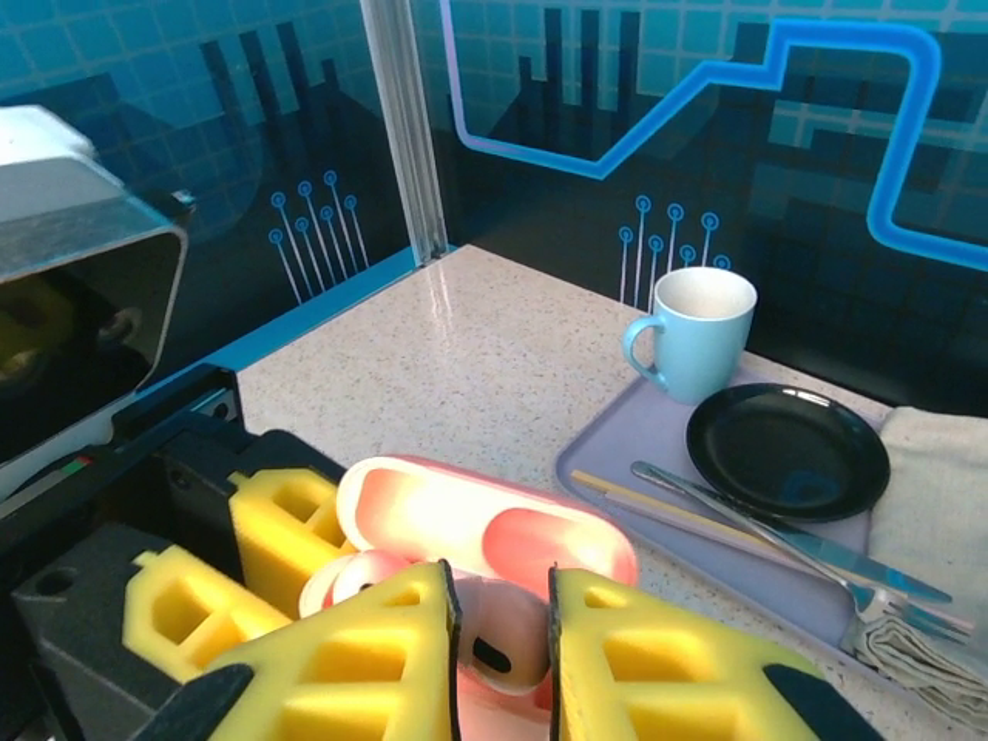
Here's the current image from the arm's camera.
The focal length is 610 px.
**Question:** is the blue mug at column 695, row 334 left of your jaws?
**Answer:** no

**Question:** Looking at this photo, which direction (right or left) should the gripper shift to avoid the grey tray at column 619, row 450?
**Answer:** left

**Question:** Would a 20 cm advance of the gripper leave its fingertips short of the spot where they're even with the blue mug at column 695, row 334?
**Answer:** yes

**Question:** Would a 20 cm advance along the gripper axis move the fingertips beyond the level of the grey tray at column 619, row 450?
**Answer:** no

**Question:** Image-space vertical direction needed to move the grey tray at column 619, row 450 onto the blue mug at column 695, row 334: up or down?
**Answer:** up

